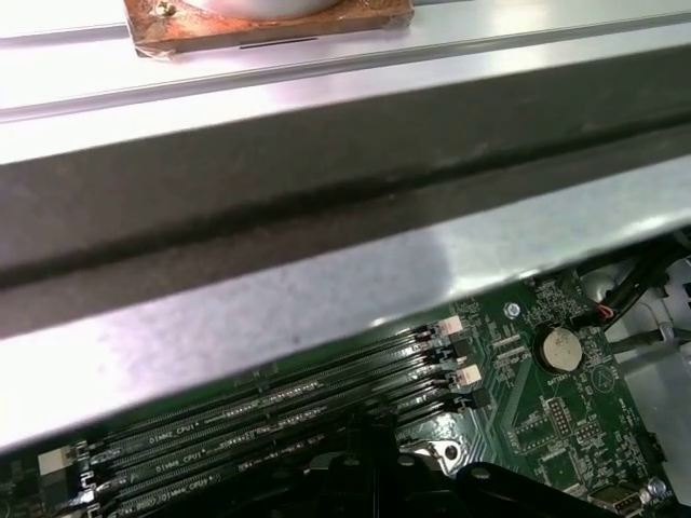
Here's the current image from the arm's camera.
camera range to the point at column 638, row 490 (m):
0.180
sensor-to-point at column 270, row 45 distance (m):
0.235
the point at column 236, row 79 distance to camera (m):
0.226
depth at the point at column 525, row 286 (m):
0.206
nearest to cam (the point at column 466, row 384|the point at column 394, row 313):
point at column 394, row 313
